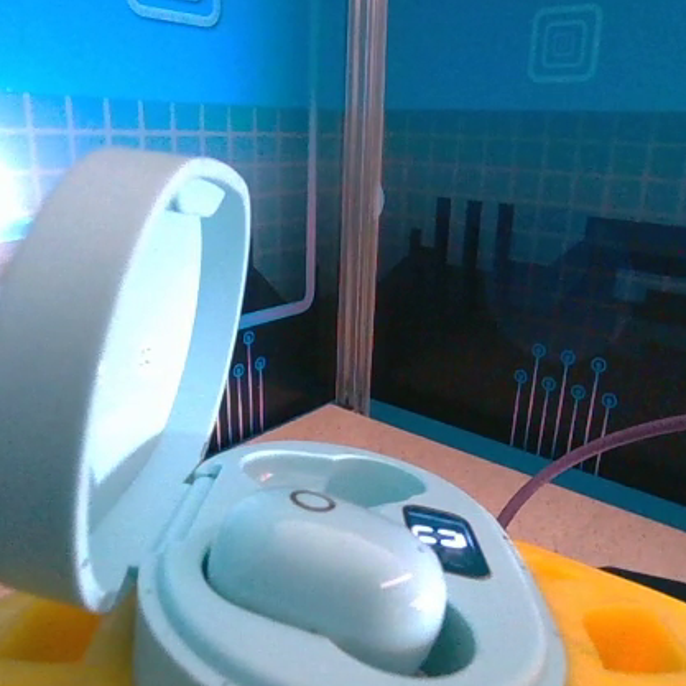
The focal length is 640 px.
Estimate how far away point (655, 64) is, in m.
0.628
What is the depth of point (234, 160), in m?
0.729
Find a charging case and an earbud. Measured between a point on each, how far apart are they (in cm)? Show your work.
Charging case: pixel (48, 431), depth ≈ 4.5 cm
Earbud: pixel (308, 560), depth ≈ 5.4 cm
Gap across the image ≈ 2.2 cm
Depth gap = 5.4 − 4.5 = 0.9 cm
Straight-line distance = √(gap across the image² + depth gap²) = √(2.2² + 0.9²) = 2.4 cm
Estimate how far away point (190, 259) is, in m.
0.080
